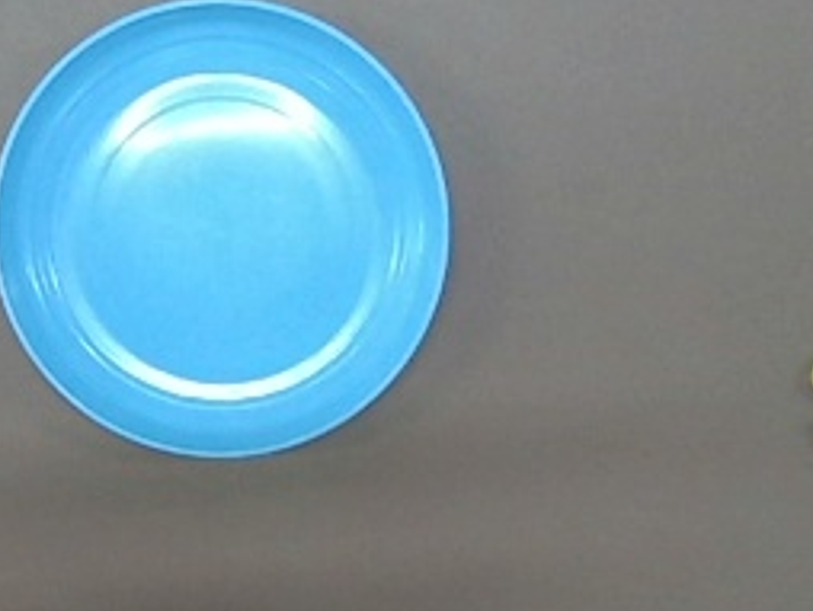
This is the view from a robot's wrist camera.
I'm about to grab the blue plate located at [219, 228]. How wide is it? A rough figure will do. Not visible? Then just say "N/A".
0.20 meters.
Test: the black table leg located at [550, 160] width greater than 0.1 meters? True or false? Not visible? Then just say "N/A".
N/A
